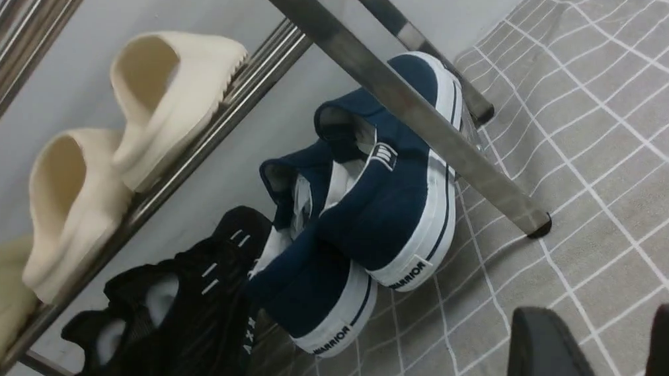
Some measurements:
Query: How far are the surface at (x=564, y=179) and the surface at (x=391, y=375) from each other? Reply in plain English.
Result: My estimate is 7.1 inches.
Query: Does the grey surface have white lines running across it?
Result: Yes, it does.
Query: which one closer to camera, the point @ (x=654, y=130) or the surface at (x=550, y=338)? Reply in plain English.
Result: Looks like the surface at (x=550, y=338).
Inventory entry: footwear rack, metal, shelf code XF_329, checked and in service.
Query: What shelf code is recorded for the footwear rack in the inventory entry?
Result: The recorded shelf code is XF_329.
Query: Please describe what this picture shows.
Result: The picture shows a tilted view of a metal rack holding cream-coloured slip-on footwear, with navy and black shoes beneath it, beside a grey surface patterned with a white grid.
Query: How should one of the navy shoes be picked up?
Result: It should be grasped gently by the edge of its opening and lifted clear of the metal bars.
